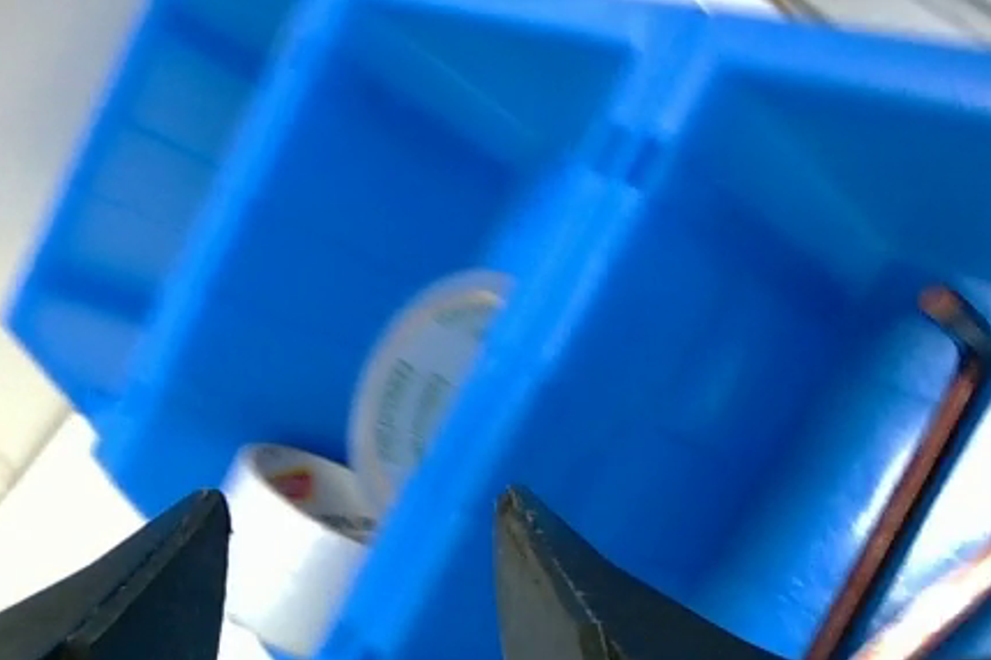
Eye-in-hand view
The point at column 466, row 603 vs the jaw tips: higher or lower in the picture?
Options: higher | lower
lower
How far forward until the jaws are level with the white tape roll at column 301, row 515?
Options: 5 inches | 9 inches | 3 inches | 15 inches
3 inches
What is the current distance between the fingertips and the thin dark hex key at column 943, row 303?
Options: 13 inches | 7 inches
7 inches
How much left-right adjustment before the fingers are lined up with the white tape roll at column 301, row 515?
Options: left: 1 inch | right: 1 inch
left: 1 inch
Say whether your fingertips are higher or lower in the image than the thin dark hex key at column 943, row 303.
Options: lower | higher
lower
